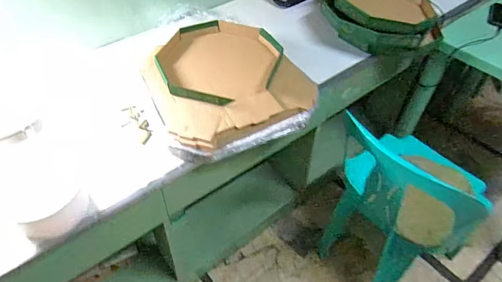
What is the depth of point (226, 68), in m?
0.963
